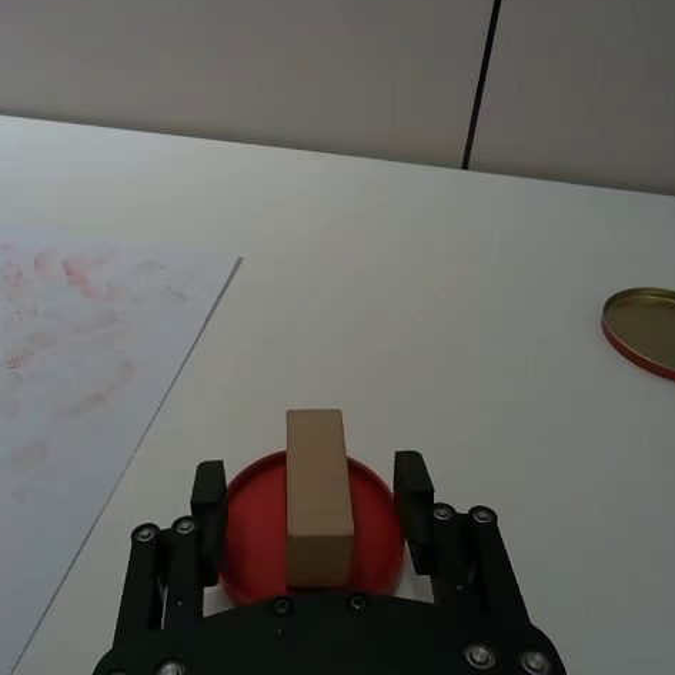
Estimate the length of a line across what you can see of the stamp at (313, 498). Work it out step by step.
Real size: about 1.7 cm
Endpoints: (287, 499), (350, 498)
Apparent size = sqrt((350 - 287)^2 + (499 - 498)^2) = 63 px
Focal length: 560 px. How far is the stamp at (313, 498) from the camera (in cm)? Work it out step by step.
Depth = focal length * real size / apparent size = 560 * 1.7 / 63 = 15.1 cm
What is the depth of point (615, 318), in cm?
27.3
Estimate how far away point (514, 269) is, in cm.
31.1
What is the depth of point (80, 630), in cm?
17.0
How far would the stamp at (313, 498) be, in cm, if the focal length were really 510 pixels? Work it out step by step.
Depth = focal length * real size / apparent size = 510 * 1.7 / 63 = 13.8 cm
